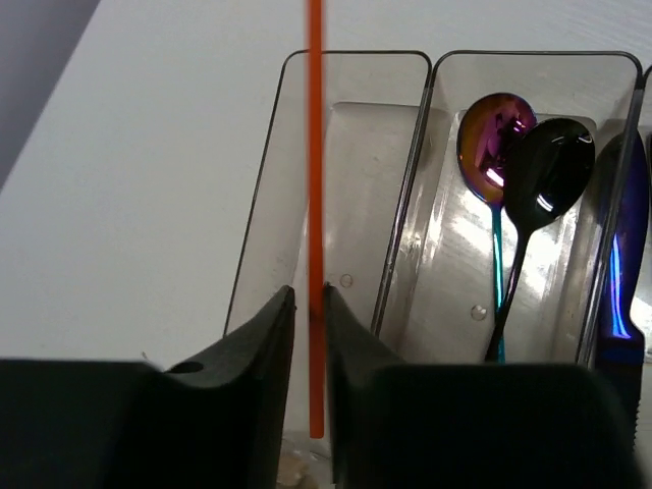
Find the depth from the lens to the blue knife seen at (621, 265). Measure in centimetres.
18.7 centimeters.

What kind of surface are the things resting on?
A plain white surface

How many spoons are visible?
There are two spoons.

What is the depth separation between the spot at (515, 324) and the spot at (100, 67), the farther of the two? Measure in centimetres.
14.5 centimeters.

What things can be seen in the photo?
A thin orange stick between dark gripper fingers, clear plastic bins, two shiny spoons, and dark, shiny cutlery in the bin at the right.

